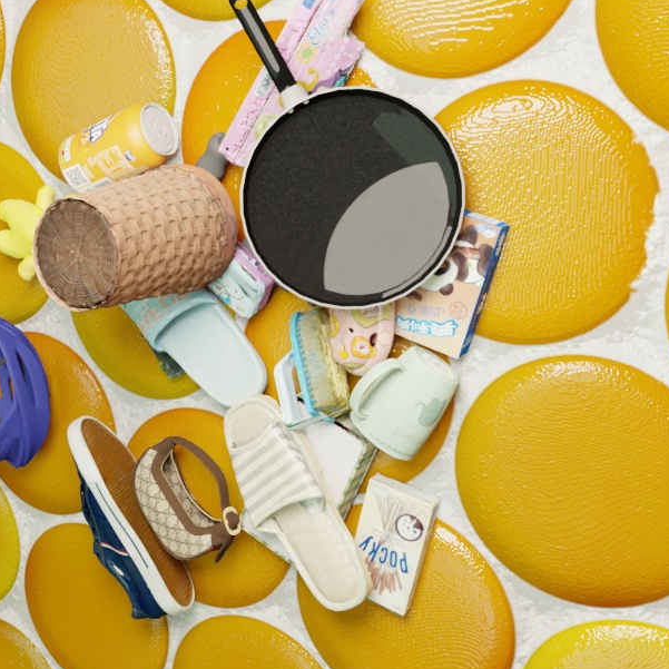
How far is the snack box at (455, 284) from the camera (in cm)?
108.7
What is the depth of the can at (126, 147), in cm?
126.6
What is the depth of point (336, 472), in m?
1.204
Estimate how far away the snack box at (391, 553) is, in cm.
119.6
